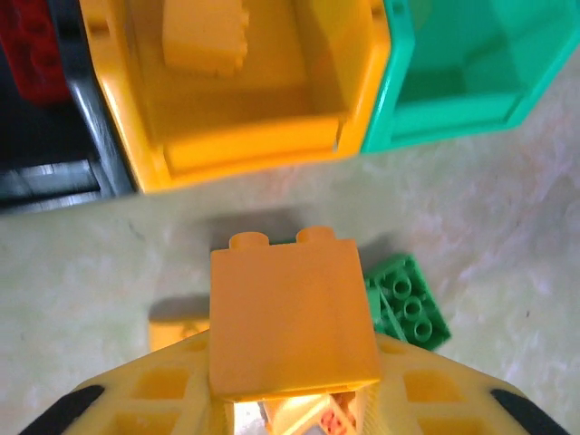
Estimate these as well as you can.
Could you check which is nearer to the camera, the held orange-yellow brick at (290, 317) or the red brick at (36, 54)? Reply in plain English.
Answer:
Checking the held orange-yellow brick at (290, 317) against the red brick at (36, 54), the one with less depth is the held orange-yellow brick.
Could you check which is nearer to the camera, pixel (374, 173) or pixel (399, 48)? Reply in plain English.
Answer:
Checking pixel (374, 173) against pixel (399, 48), the one with less depth is pixel (399, 48).
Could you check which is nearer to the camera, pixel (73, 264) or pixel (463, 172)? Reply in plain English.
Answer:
Checking pixel (73, 264) against pixel (463, 172), the one with less depth is pixel (73, 264).
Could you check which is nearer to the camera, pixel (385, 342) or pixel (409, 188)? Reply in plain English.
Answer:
Checking pixel (385, 342) against pixel (409, 188), the one with less depth is pixel (385, 342).
